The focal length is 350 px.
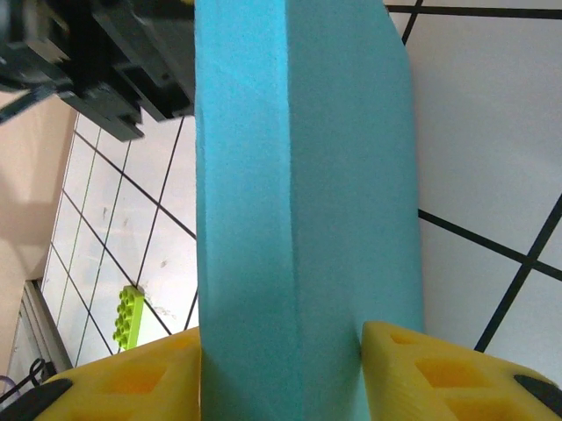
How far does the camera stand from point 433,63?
0.179 m

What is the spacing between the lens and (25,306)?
2.219ft

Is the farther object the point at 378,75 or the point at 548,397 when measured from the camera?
the point at 378,75

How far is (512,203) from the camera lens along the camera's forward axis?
6.02 inches

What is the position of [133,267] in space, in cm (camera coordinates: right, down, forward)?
(-16.7, 6.1, 39.0)

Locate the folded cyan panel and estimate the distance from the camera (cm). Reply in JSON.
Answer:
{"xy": [298, 202], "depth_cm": 7.4}

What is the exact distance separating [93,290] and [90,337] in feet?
0.201

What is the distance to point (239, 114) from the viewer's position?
2.98 inches

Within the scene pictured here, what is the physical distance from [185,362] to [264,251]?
1.09 inches

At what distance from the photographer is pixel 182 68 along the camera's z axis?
116mm

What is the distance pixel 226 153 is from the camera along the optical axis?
0.076 metres

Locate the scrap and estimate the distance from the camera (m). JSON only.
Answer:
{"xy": [129, 316], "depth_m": 0.365}

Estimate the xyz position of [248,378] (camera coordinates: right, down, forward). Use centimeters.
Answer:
(-0.7, 3.4, 7.1)

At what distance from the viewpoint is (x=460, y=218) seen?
0.167 meters

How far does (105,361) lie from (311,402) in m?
0.043

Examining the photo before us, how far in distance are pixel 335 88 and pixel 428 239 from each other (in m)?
0.110

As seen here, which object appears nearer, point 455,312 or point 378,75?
point 378,75

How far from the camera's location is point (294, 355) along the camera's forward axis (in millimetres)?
69

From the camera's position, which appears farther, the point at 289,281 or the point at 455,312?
the point at 455,312
